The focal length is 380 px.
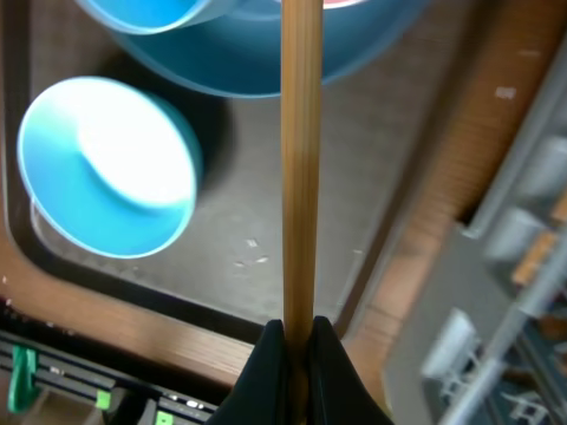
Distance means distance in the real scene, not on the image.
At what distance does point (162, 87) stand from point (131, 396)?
0.289m

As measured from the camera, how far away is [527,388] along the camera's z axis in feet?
0.991

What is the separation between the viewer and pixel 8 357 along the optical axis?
37.5 centimetres

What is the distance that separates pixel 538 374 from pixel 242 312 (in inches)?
8.49

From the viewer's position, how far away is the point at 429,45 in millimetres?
229

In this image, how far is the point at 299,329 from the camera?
0.265ft

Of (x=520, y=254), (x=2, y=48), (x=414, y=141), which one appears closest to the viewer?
(x=520, y=254)

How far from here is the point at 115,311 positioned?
35.4 centimetres

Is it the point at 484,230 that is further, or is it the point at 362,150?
the point at 362,150

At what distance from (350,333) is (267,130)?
174mm

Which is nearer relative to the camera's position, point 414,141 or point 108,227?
point 414,141

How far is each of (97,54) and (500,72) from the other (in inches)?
10.32

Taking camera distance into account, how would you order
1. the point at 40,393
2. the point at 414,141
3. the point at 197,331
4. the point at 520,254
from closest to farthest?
1. the point at 520,254
2. the point at 414,141
3. the point at 197,331
4. the point at 40,393

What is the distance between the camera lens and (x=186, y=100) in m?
0.265

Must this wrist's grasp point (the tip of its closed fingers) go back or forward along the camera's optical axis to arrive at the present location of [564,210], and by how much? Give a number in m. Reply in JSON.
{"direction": "forward", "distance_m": 0.083}

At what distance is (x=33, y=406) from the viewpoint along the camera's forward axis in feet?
1.295

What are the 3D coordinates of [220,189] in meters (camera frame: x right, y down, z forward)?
(-0.047, -0.017, 0.287)

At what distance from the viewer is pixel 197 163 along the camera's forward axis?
257mm

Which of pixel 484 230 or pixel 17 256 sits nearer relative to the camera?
pixel 484 230

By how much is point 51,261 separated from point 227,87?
0.780ft

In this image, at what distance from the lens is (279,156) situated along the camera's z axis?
270mm

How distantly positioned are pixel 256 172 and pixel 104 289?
179 millimetres

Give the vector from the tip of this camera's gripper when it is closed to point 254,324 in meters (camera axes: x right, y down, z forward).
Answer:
(-0.025, 0.062, 0.236)

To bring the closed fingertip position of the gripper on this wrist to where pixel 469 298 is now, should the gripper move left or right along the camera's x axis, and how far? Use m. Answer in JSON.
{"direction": "right", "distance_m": 0.110}

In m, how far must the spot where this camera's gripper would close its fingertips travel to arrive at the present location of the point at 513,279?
0.157

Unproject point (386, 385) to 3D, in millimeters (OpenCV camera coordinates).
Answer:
(85, 142, 312)

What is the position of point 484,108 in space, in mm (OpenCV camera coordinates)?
(126, -65, 237)
